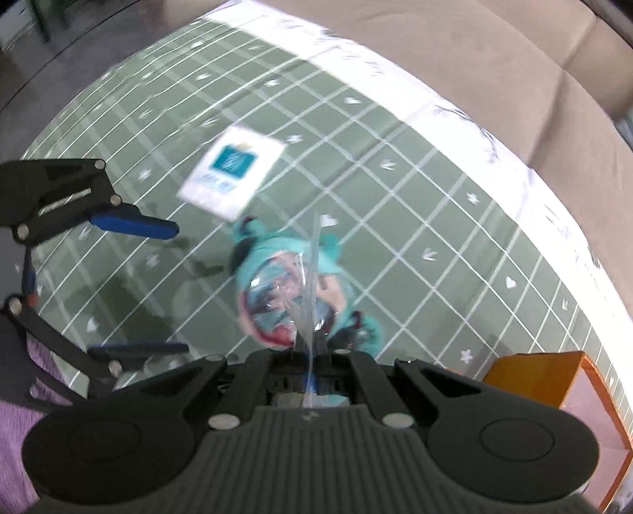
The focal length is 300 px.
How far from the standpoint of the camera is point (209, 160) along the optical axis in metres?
0.268

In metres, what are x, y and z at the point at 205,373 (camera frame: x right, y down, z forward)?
(-0.032, 0.032, 0.081)

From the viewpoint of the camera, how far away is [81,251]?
254 mm

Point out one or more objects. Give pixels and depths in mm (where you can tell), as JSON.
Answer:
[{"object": "toy", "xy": [285, 276], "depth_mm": 231}, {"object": "orange tray", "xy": [561, 379]}, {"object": "clear plastic bag", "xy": [311, 285]}]

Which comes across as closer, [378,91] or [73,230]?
[73,230]

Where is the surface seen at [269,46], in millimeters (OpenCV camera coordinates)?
(-65, -331, 352)

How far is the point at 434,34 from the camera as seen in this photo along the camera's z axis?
0.388m

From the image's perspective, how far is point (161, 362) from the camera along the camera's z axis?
0.759ft

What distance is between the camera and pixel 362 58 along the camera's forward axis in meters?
0.352

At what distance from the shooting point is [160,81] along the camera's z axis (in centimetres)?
32.5

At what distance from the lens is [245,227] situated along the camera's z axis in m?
0.243

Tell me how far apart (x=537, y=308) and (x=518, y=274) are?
0.048 metres

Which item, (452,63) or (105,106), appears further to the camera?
(452,63)

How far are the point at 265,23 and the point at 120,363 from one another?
52.7 centimetres

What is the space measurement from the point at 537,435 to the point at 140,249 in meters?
0.314

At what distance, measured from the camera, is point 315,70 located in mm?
337

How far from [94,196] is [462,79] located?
1.643 feet
